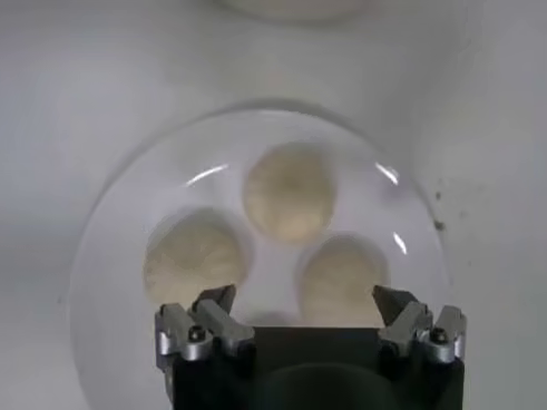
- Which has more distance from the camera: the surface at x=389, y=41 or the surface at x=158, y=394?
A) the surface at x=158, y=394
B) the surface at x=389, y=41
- B
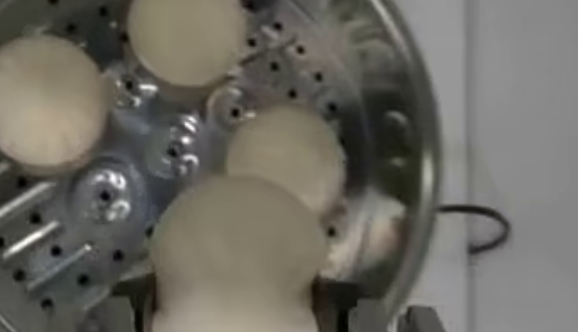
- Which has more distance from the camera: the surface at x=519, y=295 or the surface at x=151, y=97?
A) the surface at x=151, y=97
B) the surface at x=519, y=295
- B
